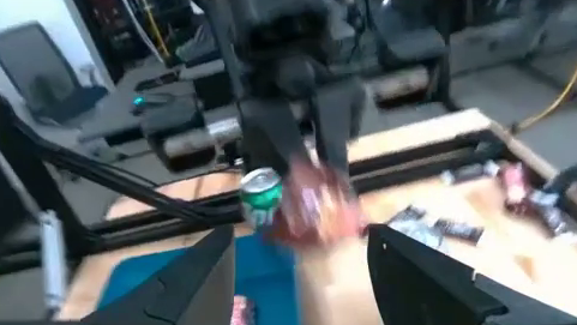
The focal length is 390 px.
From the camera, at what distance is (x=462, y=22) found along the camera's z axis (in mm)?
3313

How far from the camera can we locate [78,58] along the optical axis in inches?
124.65

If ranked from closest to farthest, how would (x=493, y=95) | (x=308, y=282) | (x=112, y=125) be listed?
1. (x=308, y=282)
2. (x=112, y=125)
3. (x=493, y=95)

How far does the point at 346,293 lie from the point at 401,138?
1.228 ft

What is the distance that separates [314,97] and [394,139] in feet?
1.870

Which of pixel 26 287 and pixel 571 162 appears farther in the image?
pixel 571 162

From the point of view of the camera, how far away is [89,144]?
40.48 inches

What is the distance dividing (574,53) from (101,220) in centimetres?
323.5

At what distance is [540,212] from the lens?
0.506 m

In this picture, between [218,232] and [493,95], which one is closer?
[218,232]

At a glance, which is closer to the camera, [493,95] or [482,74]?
[493,95]

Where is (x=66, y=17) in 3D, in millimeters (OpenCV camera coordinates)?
(-1788, -1168, 3045)

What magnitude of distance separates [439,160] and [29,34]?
3348 mm

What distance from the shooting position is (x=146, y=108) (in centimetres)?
107.9

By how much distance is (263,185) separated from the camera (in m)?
0.505

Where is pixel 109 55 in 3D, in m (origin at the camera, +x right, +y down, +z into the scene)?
(-1.578, -0.941, 3.358)

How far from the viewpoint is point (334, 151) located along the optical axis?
8.61 inches

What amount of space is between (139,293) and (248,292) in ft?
1.569

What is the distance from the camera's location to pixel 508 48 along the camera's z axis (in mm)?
3110

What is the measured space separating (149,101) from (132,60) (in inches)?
105.73

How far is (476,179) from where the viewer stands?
23.99 inches

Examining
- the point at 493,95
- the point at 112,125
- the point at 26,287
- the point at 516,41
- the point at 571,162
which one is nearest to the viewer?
the point at 26,287

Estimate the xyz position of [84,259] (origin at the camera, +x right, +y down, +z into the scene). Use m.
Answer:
(-0.362, 0.172, 0.663)
